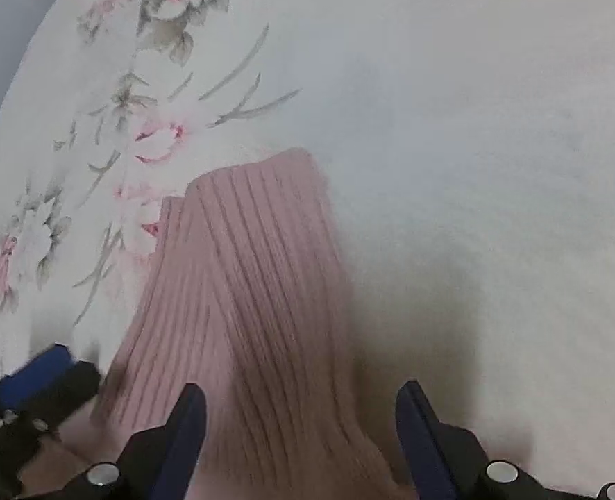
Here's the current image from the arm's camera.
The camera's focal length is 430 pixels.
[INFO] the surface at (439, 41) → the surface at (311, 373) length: 6.4 inches
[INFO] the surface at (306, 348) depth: 6.4 inches
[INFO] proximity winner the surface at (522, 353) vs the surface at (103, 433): The surface at (522, 353)
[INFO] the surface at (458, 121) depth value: 6.3 inches
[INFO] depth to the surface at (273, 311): 6.7 inches
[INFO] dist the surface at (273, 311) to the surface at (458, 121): 4.3 inches
